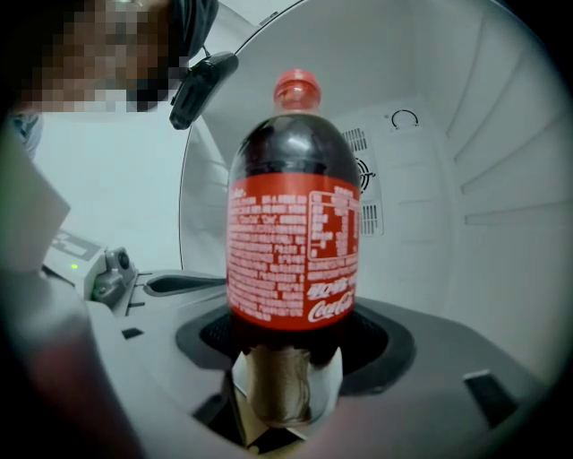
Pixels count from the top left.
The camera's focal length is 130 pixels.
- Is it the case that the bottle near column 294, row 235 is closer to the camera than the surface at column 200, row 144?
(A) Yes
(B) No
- A
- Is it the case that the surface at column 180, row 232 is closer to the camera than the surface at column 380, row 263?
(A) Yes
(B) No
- B
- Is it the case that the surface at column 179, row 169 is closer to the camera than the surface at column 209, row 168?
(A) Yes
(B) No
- A
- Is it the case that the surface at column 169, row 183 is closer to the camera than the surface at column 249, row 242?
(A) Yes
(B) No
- B
